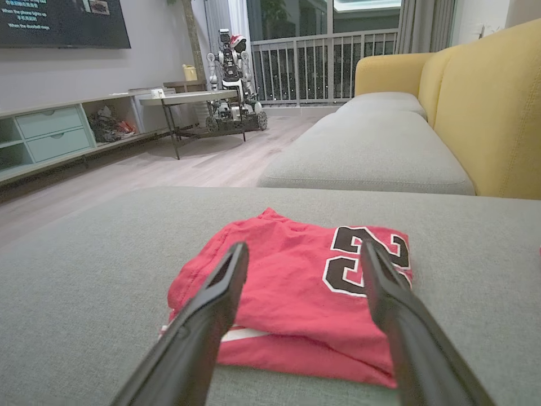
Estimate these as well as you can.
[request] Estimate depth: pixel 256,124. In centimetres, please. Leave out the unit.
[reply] 322.3
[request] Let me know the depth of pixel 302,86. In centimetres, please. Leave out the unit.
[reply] 408.9
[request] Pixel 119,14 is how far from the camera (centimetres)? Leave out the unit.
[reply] 270.8
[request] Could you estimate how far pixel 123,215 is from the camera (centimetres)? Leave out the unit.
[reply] 50.4
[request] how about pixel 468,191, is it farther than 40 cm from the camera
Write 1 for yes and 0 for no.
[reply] 1
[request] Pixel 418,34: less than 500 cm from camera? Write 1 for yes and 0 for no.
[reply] 1
